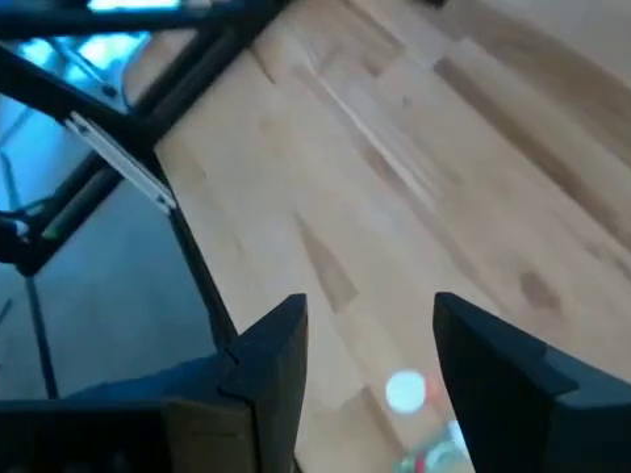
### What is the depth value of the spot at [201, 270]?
49.2 cm

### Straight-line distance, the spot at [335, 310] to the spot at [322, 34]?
31.6 cm

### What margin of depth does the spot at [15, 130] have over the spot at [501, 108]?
245.7 cm

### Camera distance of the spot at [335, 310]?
39.4 cm

